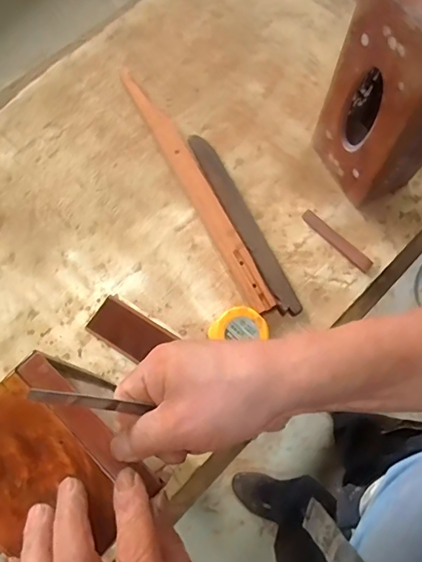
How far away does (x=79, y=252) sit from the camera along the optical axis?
1.995 ft

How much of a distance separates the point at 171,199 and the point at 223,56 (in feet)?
0.887

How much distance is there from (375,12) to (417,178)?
0.281m

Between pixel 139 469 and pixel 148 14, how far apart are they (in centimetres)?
72.2

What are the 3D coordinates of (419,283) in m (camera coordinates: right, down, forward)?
(0.639, 0.009, 1.372)

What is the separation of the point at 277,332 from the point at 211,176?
0.235 metres

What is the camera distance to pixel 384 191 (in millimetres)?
607

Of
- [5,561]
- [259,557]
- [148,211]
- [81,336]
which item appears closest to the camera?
[5,561]

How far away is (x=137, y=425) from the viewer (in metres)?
0.267

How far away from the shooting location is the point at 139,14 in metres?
0.734

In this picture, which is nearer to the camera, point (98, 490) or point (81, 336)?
point (98, 490)

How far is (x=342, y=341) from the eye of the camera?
0.256 meters

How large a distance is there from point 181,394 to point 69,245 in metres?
0.415

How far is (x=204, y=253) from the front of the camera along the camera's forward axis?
0.605 metres

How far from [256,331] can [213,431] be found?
0.974 feet

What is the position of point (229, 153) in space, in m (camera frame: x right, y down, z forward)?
(0.026, -0.186, 0.652)

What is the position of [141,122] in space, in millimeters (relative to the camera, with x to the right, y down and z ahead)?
(-103, -236, 666)

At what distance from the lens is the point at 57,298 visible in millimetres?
589

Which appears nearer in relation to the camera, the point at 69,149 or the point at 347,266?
the point at 347,266

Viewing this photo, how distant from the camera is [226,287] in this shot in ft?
1.939

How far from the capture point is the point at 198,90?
2.284 ft

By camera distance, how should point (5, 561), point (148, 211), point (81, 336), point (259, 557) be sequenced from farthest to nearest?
point (259, 557), point (148, 211), point (81, 336), point (5, 561)

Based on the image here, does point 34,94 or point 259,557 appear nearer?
point 34,94
